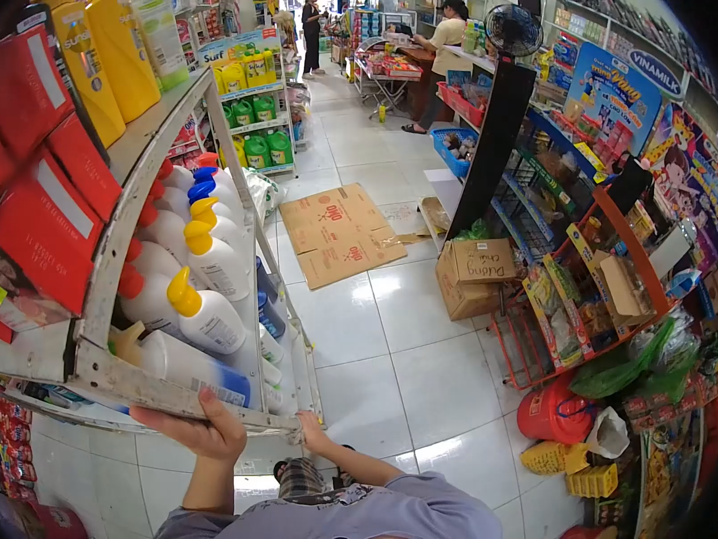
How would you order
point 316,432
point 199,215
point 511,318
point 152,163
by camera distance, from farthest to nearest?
1. point 511,318
2. point 316,432
3. point 199,215
4. point 152,163

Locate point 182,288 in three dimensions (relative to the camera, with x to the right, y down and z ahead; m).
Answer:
(-0.181, 0.019, 0.240)

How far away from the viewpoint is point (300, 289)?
4.975ft

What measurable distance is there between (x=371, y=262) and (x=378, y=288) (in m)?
0.15

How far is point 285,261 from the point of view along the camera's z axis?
1580mm

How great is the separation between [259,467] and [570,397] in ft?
4.57

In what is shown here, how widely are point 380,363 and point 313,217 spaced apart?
99.6 centimetres

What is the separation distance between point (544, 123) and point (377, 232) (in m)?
1.18

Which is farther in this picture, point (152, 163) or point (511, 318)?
point (511, 318)

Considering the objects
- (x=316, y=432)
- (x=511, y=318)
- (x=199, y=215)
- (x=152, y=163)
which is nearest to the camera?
(x=152, y=163)

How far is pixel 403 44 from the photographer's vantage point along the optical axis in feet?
7.37

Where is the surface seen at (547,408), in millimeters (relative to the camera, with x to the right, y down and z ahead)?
(833, 592, 868)

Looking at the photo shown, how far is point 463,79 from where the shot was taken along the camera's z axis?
1.00 metres

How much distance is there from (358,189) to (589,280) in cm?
158.7

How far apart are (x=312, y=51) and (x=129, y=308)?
4.54m

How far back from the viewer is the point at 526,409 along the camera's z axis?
1024 mm

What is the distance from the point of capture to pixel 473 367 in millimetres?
1244

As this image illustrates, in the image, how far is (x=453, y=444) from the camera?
104.7 centimetres

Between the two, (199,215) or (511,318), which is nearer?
(199,215)

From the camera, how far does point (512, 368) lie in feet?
3.94

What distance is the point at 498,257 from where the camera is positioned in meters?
1.18

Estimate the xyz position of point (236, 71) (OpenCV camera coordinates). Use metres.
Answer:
(-0.798, -1.349, 1.361)
